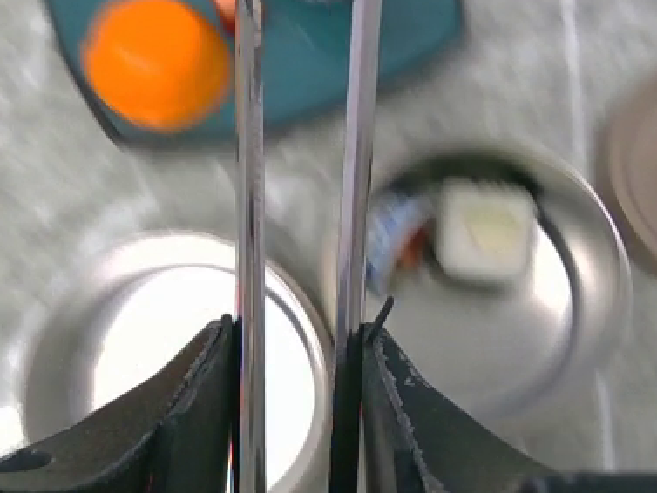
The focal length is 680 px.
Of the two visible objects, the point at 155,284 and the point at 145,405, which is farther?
the point at 155,284

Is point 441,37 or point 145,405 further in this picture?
point 441,37

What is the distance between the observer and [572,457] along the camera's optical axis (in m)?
0.291

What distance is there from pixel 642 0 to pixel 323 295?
0.725 feet

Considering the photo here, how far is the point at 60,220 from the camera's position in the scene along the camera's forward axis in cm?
31.0

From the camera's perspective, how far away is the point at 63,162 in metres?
0.316

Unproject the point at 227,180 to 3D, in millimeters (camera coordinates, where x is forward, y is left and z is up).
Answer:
(315, 47, 30)

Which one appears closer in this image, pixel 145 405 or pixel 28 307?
pixel 145 405

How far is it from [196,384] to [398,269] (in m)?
0.185

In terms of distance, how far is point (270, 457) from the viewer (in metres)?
0.283

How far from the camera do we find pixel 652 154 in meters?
0.310

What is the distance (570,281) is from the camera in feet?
1.006

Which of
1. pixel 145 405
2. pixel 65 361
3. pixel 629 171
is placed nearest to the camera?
pixel 145 405

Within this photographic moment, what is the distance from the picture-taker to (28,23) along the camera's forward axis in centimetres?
33.1

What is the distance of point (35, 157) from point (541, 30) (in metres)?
0.250

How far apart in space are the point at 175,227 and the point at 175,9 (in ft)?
0.309

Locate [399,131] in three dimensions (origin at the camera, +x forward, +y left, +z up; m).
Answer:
(0.323, -0.034, 0.054)

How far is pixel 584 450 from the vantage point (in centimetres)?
29.2

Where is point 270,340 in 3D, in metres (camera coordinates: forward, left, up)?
(0.290, 0.024, -0.040)

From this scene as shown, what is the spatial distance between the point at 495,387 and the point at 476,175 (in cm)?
9.3

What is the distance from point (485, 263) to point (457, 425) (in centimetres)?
19.5

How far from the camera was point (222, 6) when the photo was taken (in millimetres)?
303

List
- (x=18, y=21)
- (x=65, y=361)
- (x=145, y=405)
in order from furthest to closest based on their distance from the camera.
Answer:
(x=18, y=21) > (x=65, y=361) > (x=145, y=405)
